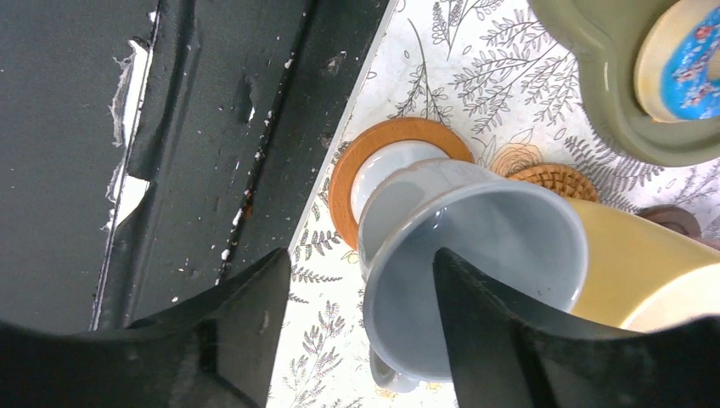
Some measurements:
**Where along the depth axis is the woven coaster at column 559, row 178, counting from the camera?**
I'd estimate 9.2 inches.

**Which side of the fingers is the woven coaster at column 559, row 178 on, and how far over?**
Something like 5.0 inches to the right.

